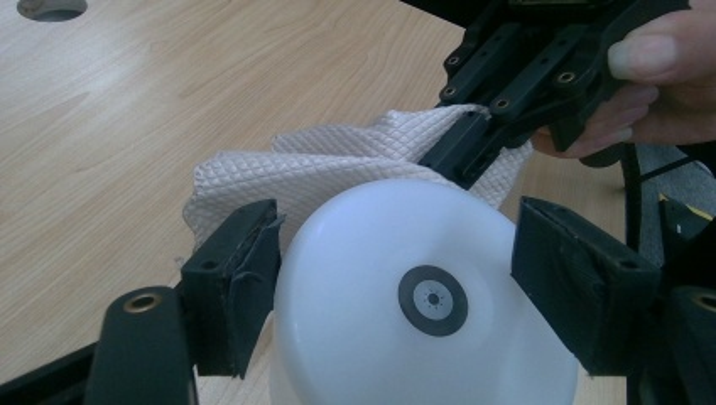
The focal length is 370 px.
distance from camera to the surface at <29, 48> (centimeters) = 28
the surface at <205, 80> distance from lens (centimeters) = 30
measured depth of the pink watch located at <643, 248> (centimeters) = not in the image
